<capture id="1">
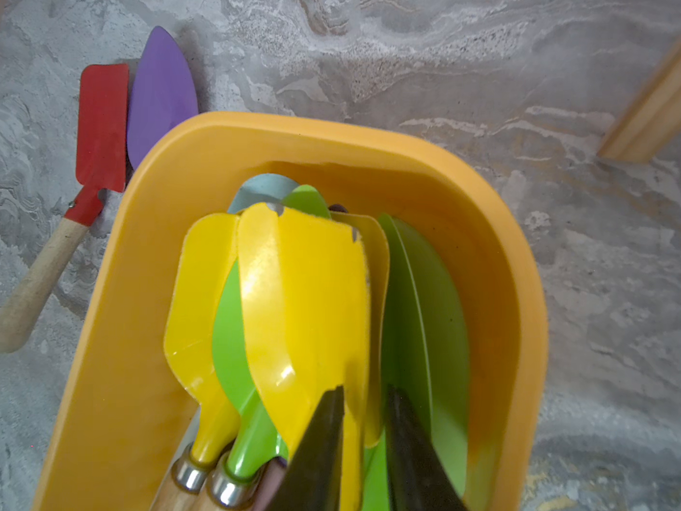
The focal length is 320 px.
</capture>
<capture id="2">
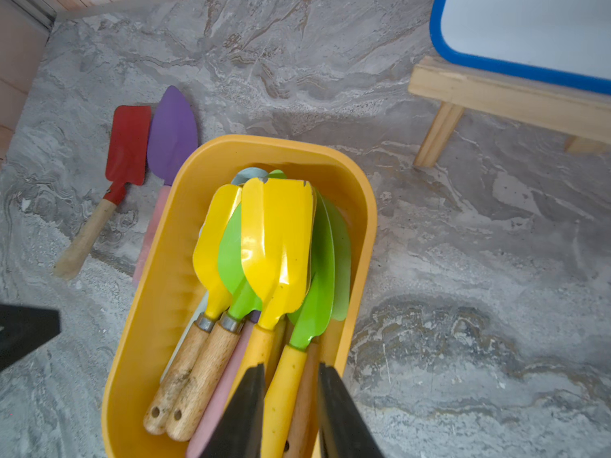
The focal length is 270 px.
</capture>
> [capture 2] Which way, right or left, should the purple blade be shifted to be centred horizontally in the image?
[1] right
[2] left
[1]
